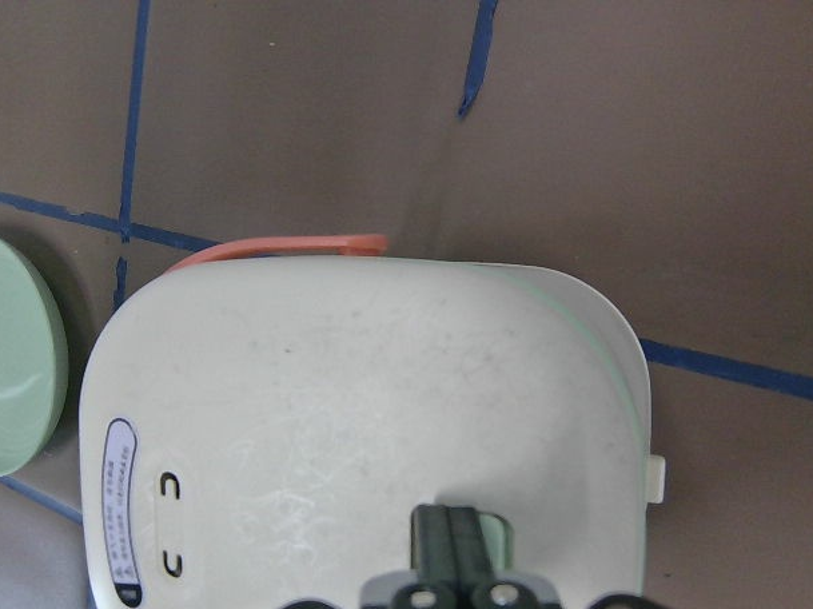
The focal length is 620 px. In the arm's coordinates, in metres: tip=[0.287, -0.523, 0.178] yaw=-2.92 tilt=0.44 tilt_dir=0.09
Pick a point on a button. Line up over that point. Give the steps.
Button: at (507, 541)
Spot straight below the gripper: (571, 417)
Offset right in the image ≈ 0.015 m (as if seen from straight overhead; perspective puts the point's pixel left of the landing spot)
Offset up in the image ≈ 0.002 m
Image right, in the arm's axes = (cos(yaw), sin(yaw)) = (cos(-2.92), sin(-2.92)) = (-0.976, -0.220)
Image up, in the arm's axes = (-sin(yaw), cos(yaw)) = (0.220, -0.976)
Move = offset right × image right + offset up × image up = 0.015 × (-0.976, -0.220) + 0.002 × (0.220, -0.976) = (-0.014, -0.005) m
New position = tip + move = (0.287, -0.523) + (-0.014, -0.005) = (0.273, -0.528) m
Length of the move = √((-0.014)² + (-0.005)²) = 0.015 m
Lined up to begin with (within 0.02 m)? 0.015 < 0.02, so yes
